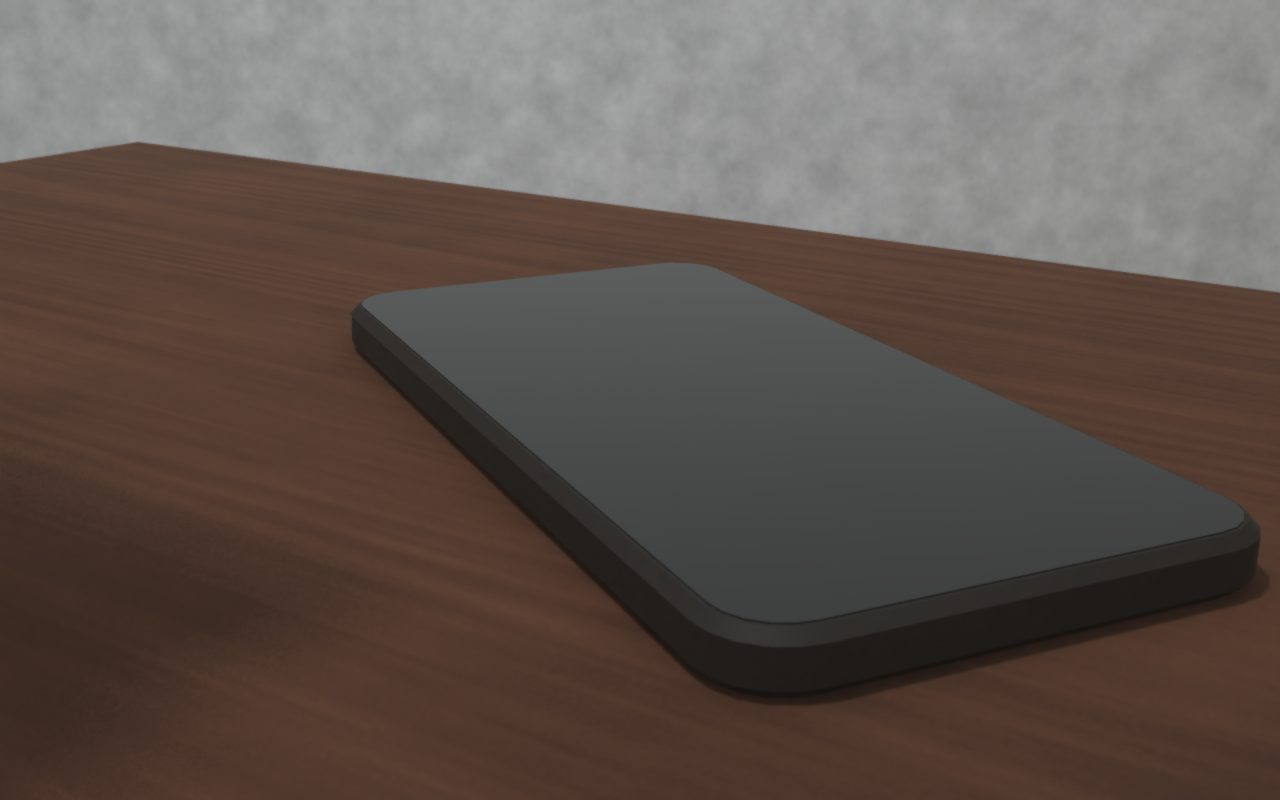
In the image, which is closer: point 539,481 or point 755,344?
point 539,481

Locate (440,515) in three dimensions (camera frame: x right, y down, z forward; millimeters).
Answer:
(-26, 15, 204)

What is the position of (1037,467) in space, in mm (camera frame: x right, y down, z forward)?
(51, 9, 198)

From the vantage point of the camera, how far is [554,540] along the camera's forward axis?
196mm

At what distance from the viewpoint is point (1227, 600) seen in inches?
7.07

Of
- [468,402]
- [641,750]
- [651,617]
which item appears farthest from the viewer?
[468,402]

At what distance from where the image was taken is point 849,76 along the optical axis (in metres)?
2.186

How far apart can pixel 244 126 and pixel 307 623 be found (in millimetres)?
2225

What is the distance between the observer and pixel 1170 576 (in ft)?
0.568

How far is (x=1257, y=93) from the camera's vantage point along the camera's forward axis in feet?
7.030

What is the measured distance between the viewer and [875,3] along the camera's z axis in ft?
7.062

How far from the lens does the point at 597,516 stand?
0.601 feet

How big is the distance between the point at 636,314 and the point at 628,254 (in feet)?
0.276

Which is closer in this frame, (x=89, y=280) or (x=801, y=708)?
(x=801, y=708)

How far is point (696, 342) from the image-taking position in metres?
0.253

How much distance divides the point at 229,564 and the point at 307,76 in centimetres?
216.8
